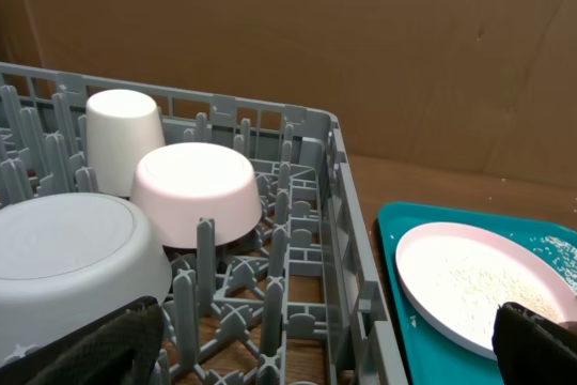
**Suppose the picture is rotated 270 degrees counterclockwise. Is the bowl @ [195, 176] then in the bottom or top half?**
Top

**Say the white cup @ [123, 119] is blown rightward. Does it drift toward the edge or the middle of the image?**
The middle

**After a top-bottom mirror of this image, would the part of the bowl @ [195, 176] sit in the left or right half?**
Left

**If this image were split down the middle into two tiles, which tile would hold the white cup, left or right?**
Left

